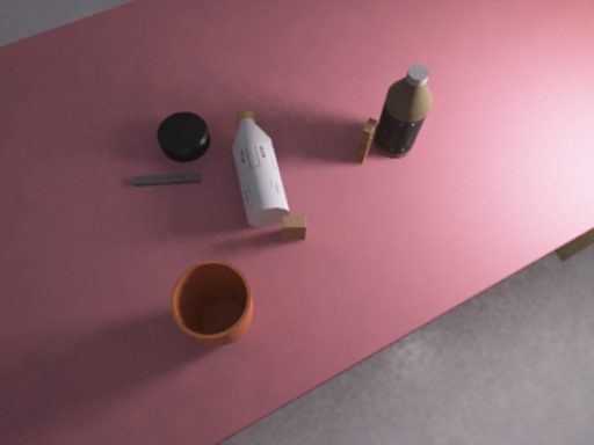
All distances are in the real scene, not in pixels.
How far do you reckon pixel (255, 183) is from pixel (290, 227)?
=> approximately 0.086m
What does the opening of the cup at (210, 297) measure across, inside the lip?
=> approximately 0.090m
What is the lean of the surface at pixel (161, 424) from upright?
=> approximately 90°
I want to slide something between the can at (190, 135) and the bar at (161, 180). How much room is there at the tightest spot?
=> approximately 0.022m
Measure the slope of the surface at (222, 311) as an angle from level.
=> approximately 0°
